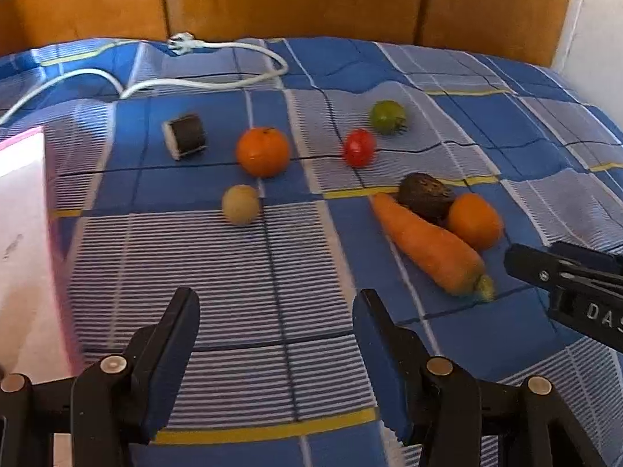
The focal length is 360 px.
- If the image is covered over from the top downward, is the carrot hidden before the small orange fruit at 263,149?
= no
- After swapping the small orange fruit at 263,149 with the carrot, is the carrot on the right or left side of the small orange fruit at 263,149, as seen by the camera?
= left
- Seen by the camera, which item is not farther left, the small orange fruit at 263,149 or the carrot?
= the carrot
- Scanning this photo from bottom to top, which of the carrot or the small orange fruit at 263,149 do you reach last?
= the small orange fruit
